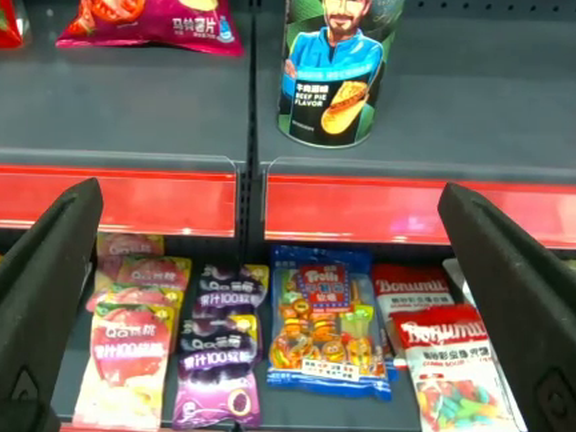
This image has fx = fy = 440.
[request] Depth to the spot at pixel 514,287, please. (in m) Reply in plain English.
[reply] The depth is 0.096 m.
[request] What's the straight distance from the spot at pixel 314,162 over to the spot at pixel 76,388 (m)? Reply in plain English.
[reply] Somewhere around 0.488 m.
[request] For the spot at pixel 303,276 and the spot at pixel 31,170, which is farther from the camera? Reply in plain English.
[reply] The spot at pixel 303,276 is the farther one.
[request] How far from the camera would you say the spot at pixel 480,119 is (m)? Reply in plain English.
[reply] Roughly 0.323 m.
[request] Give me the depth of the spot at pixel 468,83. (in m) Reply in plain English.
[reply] 0.370 m or so.
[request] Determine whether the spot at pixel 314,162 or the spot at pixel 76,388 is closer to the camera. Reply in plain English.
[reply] It looks like the spot at pixel 314,162 is nearer.
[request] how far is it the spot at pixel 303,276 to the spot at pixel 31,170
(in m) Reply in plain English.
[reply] 0.470 m or so.
